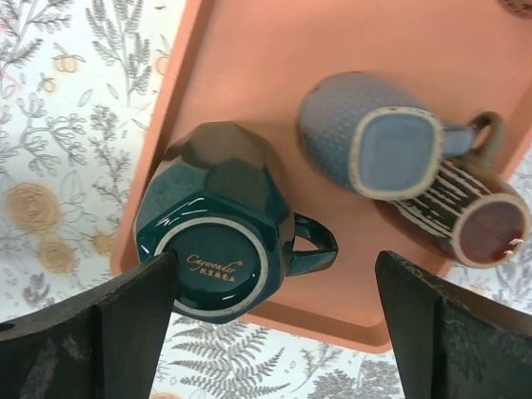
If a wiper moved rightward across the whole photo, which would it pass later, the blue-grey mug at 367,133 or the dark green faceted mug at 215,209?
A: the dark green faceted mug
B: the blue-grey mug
B
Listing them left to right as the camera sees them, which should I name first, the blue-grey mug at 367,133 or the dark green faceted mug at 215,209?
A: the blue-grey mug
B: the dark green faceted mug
B
